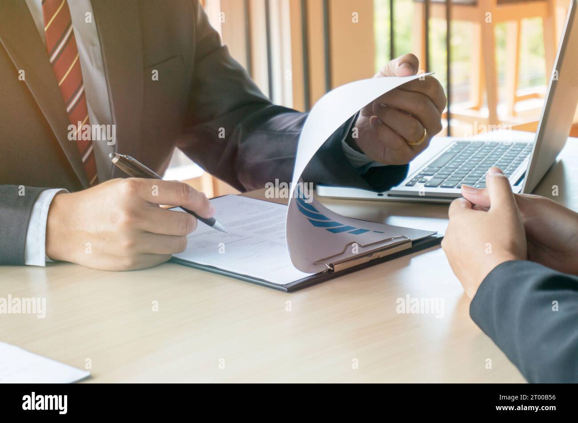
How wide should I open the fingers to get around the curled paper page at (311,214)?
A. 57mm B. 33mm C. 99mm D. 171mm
D

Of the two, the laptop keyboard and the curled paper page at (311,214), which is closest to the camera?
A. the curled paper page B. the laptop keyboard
A

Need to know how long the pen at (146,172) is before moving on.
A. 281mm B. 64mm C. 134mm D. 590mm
C

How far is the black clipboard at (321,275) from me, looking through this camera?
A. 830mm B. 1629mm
A

